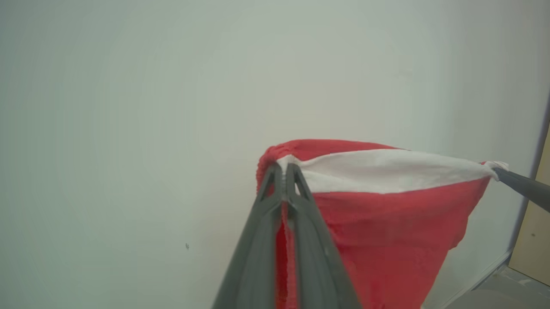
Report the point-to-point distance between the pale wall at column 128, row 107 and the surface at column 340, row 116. Close to 0.338 m.
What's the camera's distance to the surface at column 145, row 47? Approximately 0.263 m.
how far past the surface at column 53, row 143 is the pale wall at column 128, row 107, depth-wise Around 0.040 m deeper.
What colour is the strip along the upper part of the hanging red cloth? White
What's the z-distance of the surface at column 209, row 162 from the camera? 0.276 m or so.
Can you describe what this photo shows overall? Grey gripper fingers reach up from the bottom of the view and meet at a piece of cloth hanging in front of a plain wall. Another grey tip at the right holds the cloth's other upper corner, so it is stretched between the two. A brownish panel is partly visible at the right edge.
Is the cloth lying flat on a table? No, the cloth is hanging in the air, held up by its upper corners.
